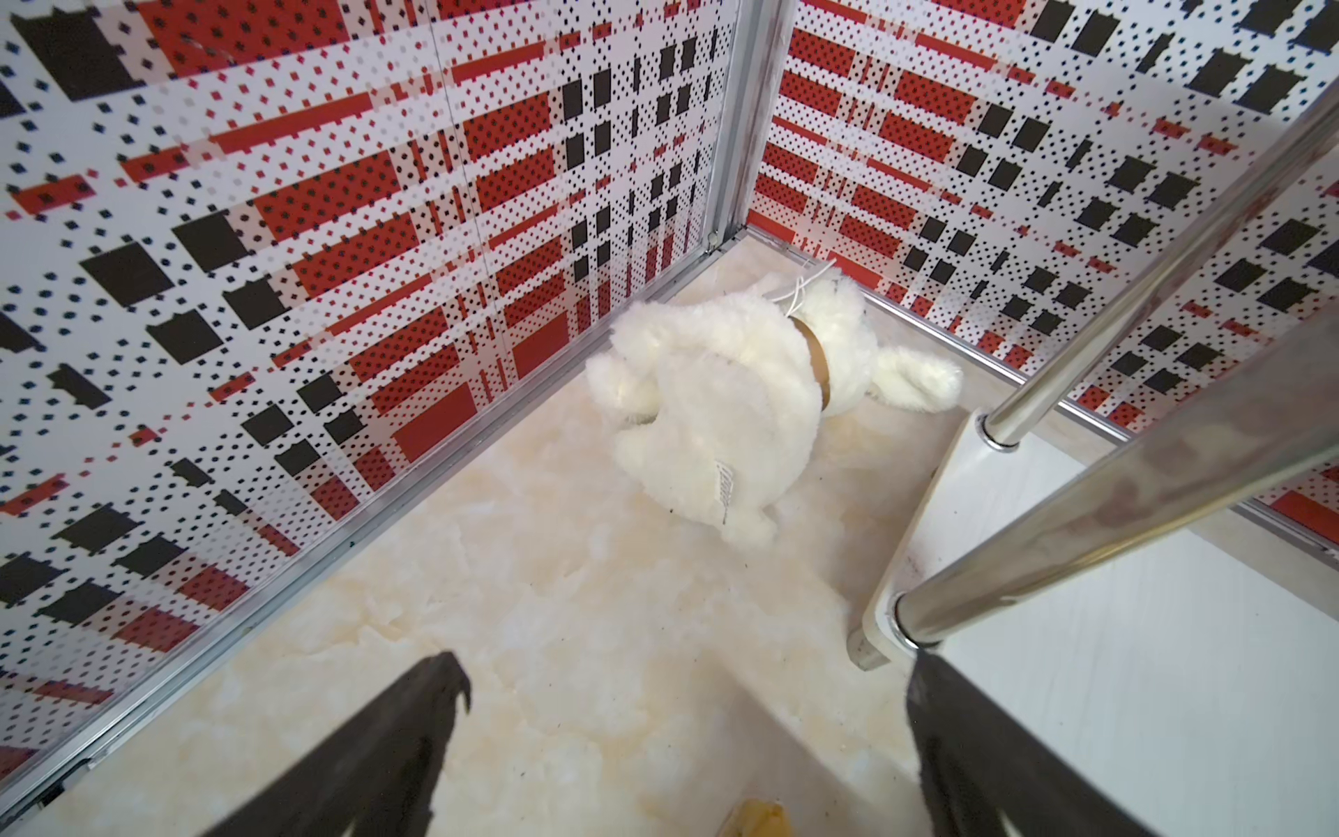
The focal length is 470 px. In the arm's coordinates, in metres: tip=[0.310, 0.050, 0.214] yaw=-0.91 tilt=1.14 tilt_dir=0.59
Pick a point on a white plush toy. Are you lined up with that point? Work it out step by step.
White plush toy: at (722, 376)
Going straight down, the gripper lands at: (624, 759)
Error right in the picture ≈ 0.040 m
Error up in the picture ≈ 0.163 m
Picture right, in the arm's axes = (cos(yaw), sin(yaw)) = (cos(-0.91), sin(-0.91)) = (0.614, -0.790)
Picture up, in the arm's axes = (-sin(yaw), cos(yaw)) = (0.790, 0.614)
Move = error right × picture right + error up × picture up = 0.040 × (0.614, -0.790) + 0.163 × (0.790, 0.614) = (0.153, 0.068) m
Goal = tip + move = (0.310, 0.050) + (0.153, 0.068) = (0.463, 0.118) m
Length of the move = √(0.153² + 0.068²) = 0.167 m
Lined up (within 0.02 m)? 0.167 ≥ 0.02, so no
